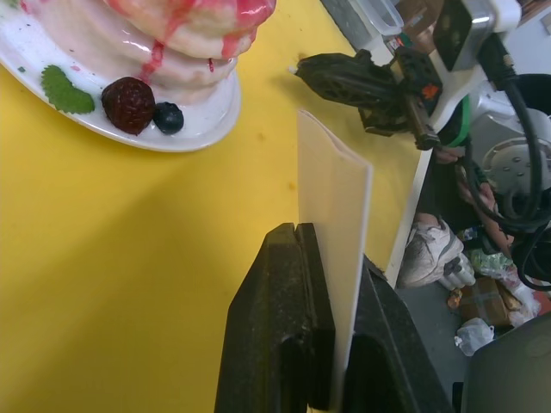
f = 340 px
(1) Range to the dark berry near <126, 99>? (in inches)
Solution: 4.5 in
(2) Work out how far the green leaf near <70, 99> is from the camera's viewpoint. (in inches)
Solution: 4.3 in
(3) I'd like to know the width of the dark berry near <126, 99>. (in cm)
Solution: 1.7 cm
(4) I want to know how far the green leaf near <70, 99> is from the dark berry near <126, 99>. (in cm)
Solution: 1.7 cm
